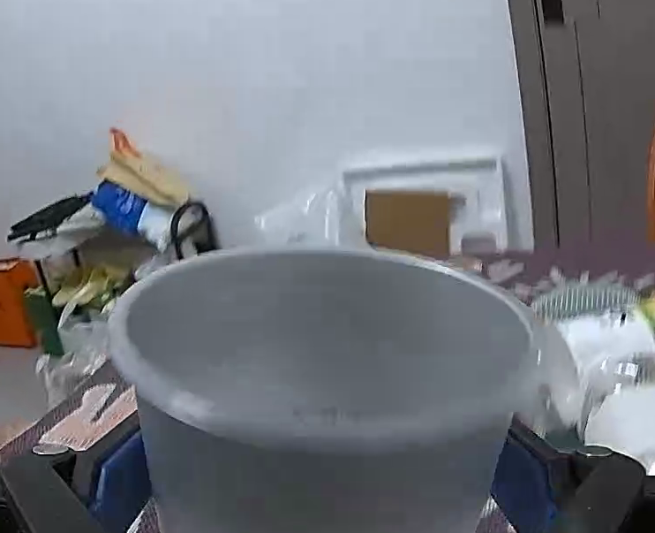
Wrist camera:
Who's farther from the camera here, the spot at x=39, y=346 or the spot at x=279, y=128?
spot at x=39, y=346
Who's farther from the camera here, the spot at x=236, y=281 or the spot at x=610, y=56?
spot at x=610, y=56
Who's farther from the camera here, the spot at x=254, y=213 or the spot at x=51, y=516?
spot at x=254, y=213
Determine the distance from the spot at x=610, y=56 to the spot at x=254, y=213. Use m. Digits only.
1.15
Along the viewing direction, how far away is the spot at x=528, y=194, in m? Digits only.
1.78
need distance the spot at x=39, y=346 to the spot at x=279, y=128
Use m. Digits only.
1.29
